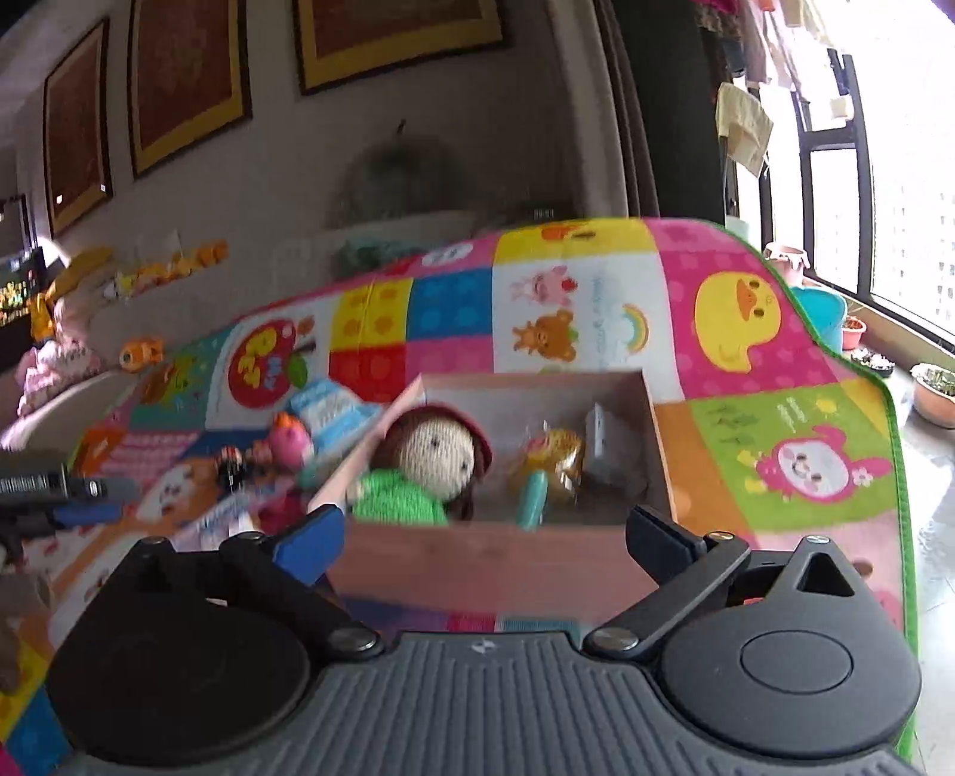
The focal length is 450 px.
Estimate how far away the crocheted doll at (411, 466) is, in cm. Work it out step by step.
True size ≈ 7.2 cm
Edges: (374, 453), (472, 487)
Size in pixels = √((472 - 374)² + (487 - 453)²) = 104 px
Distance = focal length × true size / size in pixels = 450 × 7.2 / 104 = 31.2 cm
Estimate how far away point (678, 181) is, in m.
0.830
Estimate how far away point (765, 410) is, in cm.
38.6
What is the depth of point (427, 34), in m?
1.018
